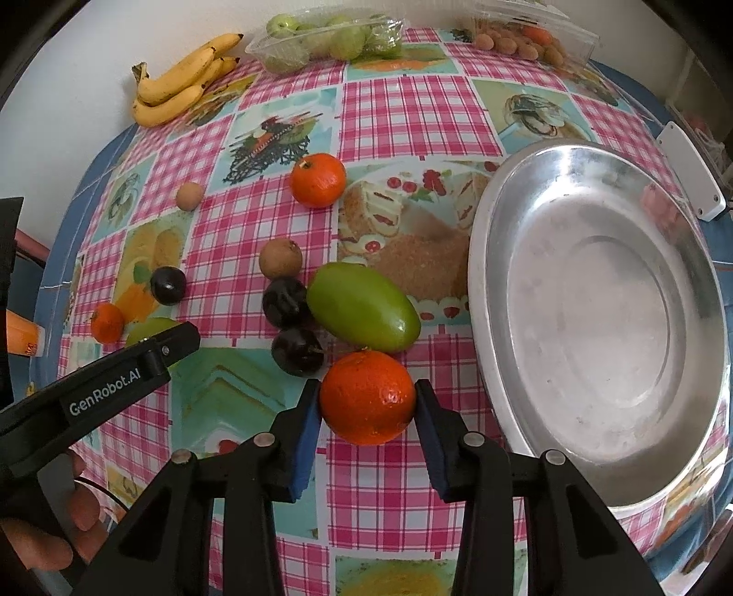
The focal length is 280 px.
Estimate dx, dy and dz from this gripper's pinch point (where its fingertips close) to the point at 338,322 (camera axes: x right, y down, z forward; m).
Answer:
(-0.013, -0.033, 0.000)

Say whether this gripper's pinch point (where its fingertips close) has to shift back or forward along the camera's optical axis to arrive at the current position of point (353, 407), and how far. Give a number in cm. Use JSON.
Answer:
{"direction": "back", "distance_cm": 2.8}

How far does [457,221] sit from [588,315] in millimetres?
102

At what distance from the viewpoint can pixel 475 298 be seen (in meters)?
0.11

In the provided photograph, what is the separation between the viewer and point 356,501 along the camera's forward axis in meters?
0.13

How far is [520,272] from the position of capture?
0.14 meters

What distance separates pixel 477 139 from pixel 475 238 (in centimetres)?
11.8

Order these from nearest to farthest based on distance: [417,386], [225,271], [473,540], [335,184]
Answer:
1. [473,540]
2. [417,386]
3. [335,184]
4. [225,271]

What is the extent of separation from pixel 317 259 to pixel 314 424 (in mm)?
103

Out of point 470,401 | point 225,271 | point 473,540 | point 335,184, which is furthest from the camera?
point 225,271

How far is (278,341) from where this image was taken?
139mm

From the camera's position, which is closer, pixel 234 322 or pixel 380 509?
pixel 380 509

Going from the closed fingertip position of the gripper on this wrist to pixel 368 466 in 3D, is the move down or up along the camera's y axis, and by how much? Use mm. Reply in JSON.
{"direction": "down", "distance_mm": 43}

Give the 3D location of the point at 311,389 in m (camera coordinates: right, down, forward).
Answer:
(-0.022, 0.030, 0.110)

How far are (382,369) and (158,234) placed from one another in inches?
9.72

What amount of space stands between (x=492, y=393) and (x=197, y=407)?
6.93 inches

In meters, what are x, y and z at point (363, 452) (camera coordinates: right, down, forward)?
(-0.001, 0.073, 0.136)

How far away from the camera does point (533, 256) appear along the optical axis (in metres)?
0.14

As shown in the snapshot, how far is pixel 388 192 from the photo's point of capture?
173mm

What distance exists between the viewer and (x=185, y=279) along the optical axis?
0.18m

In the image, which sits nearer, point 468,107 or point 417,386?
point 417,386

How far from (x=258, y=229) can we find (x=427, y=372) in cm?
14.7

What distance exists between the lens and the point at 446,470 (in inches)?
2.71

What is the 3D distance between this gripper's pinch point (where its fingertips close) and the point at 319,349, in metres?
0.03

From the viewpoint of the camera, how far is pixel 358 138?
0.19 m

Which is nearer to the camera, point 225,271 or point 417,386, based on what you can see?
point 417,386

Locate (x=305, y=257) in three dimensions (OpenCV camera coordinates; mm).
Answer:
(-38, -36, 171)
